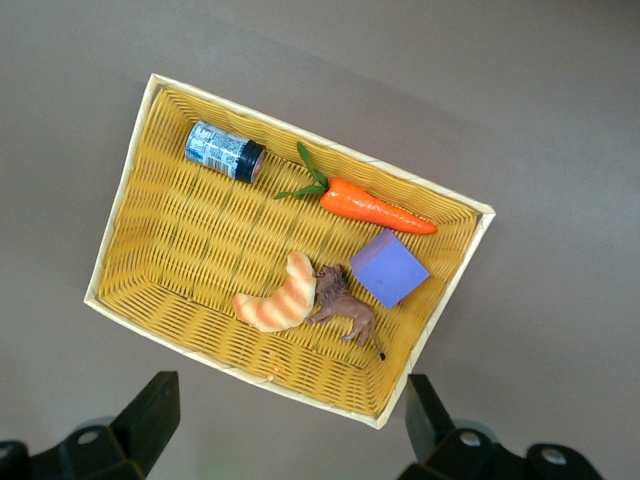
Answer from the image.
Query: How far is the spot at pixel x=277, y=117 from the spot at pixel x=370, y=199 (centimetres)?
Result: About 14.9 cm.
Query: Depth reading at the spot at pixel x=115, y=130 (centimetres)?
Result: About 47.4 cm.
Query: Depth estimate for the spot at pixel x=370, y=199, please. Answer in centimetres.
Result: About 44.6 cm.
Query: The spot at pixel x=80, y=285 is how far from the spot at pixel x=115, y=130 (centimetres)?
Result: About 21.2 cm.
